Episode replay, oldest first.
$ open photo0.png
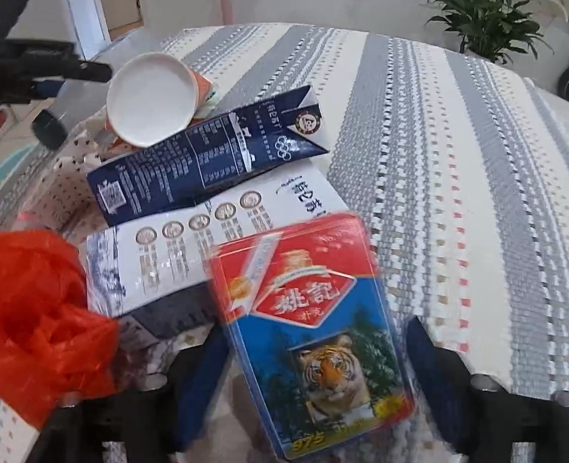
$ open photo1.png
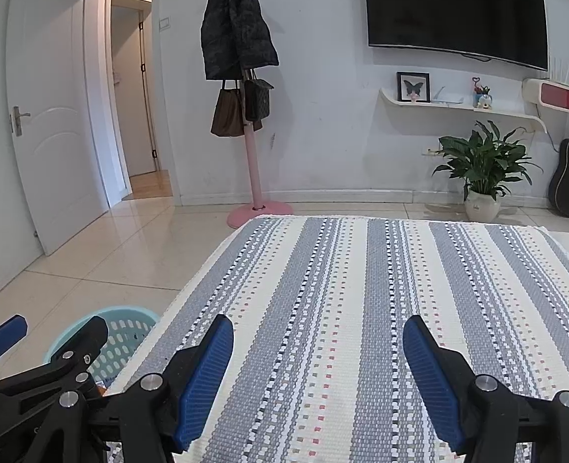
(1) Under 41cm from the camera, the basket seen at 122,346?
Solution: No
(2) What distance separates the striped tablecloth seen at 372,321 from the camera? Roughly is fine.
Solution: 35cm
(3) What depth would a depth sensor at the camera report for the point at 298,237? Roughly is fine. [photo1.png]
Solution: 57cm
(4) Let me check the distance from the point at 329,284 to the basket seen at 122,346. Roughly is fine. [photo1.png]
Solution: 46cm
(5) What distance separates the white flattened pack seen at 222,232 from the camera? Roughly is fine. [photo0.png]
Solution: 15cm
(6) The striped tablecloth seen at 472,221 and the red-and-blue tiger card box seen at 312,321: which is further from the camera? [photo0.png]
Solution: The striped tablecloth
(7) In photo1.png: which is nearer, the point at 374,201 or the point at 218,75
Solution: The point at 218,75
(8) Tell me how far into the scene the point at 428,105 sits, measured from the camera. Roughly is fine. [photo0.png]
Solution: 26cm
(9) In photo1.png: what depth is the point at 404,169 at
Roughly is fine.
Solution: 167cm
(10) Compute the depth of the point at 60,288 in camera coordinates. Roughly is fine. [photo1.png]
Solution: 127cm
